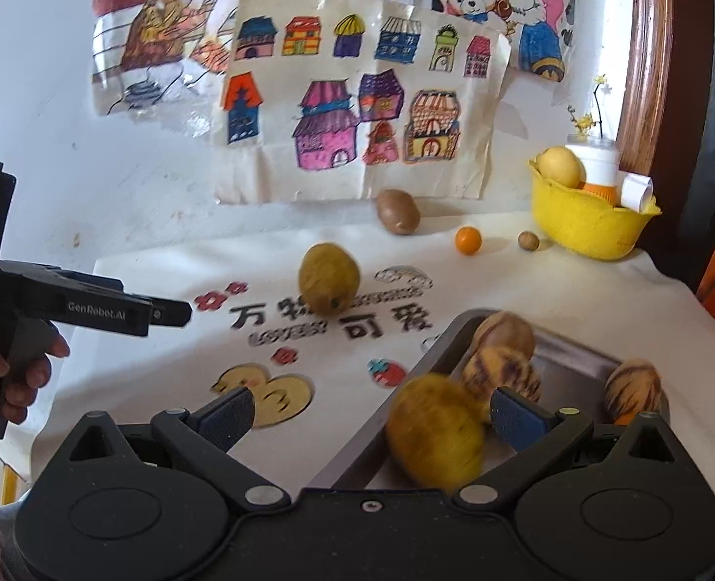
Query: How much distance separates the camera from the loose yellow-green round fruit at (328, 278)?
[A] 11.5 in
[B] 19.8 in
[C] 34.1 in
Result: [A]
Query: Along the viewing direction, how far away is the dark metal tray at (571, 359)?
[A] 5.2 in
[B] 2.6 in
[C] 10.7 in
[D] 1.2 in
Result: [C]
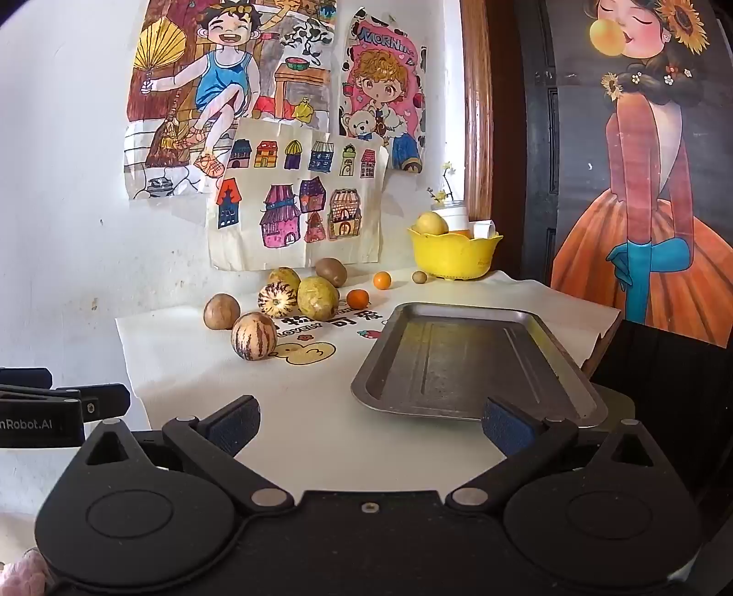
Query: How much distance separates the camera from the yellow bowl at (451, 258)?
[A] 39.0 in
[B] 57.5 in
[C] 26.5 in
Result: [C]
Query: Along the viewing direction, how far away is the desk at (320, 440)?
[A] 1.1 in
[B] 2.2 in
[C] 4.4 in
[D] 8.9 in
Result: [D]
